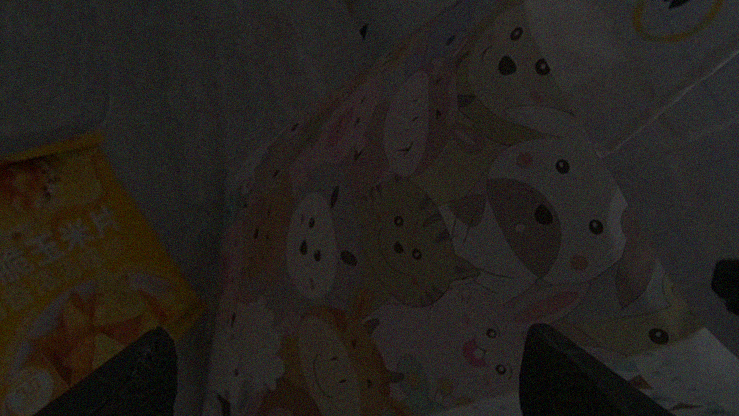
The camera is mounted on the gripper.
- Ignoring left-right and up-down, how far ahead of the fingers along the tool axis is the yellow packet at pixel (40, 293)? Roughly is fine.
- 5 inches
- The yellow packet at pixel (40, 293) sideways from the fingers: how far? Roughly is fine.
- left 6 inches
